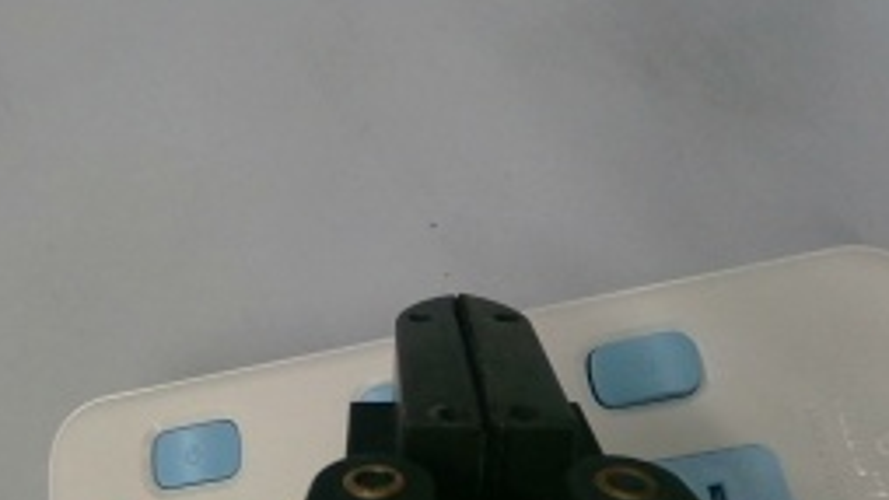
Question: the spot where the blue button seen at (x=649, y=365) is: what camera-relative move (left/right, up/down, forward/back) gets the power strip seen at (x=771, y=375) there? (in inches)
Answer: 0.8 inches left, 0.1 inches up, 0.2 inches forward.

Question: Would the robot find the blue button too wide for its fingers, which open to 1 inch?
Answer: No.

